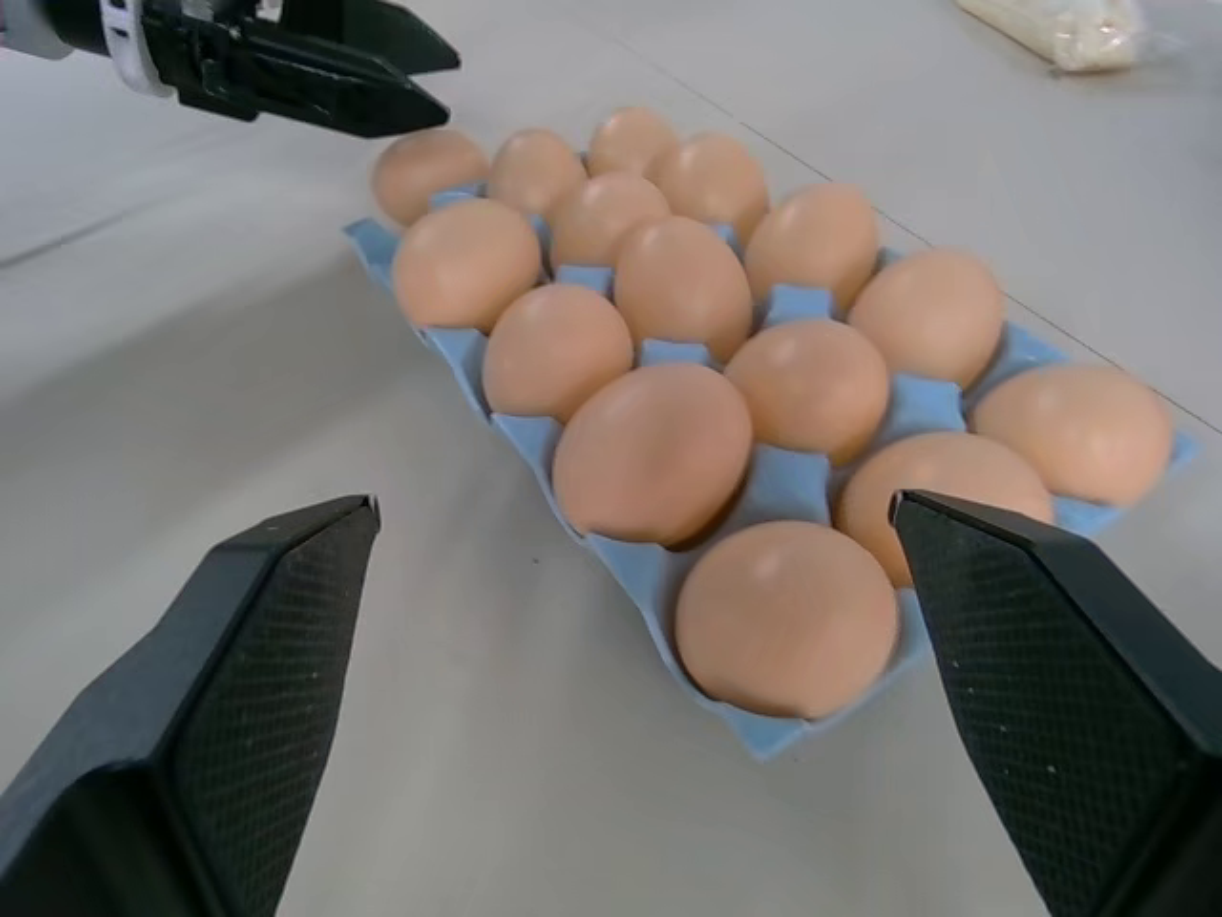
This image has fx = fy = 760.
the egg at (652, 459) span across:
5 centimeters
